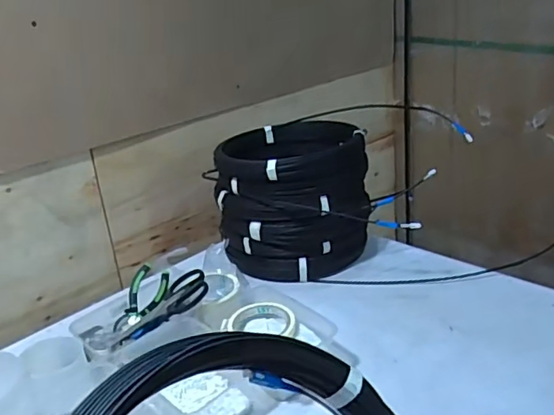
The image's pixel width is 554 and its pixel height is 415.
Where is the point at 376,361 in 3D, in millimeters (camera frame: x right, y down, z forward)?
(139, 215, 764)

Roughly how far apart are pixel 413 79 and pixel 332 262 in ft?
2.728

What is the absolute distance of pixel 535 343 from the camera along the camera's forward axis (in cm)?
76.1

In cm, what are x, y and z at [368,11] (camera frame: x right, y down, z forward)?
(23.9, -51.2, 142.8)

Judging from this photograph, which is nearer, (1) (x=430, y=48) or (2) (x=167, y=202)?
(2) (x=167, y=202)

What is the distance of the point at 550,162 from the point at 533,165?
4.4cm

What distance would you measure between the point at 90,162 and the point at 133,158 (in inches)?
3.44

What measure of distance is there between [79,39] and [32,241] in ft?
1.226

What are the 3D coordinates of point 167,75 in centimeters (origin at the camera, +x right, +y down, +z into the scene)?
(-22.3, -26.9, 111.5)

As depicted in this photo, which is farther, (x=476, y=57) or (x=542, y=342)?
(x=476, y=57)

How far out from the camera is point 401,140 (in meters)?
1.696

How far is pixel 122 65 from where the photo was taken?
1.044 m

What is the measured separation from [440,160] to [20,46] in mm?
1160

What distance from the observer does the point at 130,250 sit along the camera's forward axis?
1142mm

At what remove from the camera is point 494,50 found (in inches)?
54.31

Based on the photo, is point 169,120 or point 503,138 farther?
point 503,138

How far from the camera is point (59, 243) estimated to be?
104.5 cm

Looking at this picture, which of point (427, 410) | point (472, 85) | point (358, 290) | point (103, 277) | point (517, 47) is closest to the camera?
point (427, 410)

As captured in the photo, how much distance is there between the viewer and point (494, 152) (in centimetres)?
147.9

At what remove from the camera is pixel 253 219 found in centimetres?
95.3

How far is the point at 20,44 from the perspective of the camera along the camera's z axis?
0.901m

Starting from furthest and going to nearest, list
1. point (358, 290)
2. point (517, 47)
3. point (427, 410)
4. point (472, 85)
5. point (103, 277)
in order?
1. point (472, 85)
2. point (517, 47)
3. point (103, 277)
4. point (358, 290)
5. point (427, 410)

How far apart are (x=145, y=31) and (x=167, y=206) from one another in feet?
1.168
